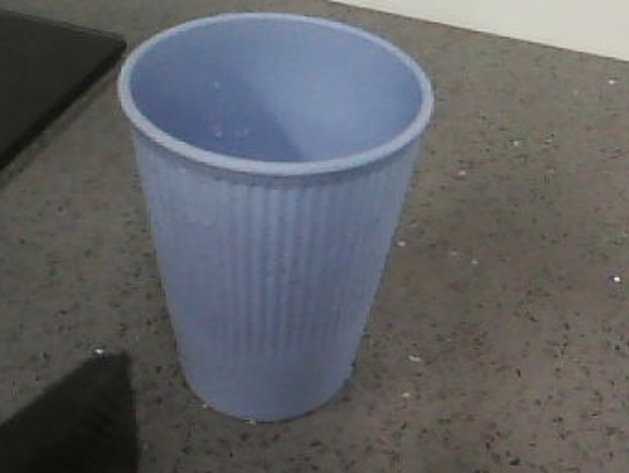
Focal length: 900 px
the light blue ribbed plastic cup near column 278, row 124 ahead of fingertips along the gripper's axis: 16.5 cm
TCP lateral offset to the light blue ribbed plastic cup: left 4.8 cm
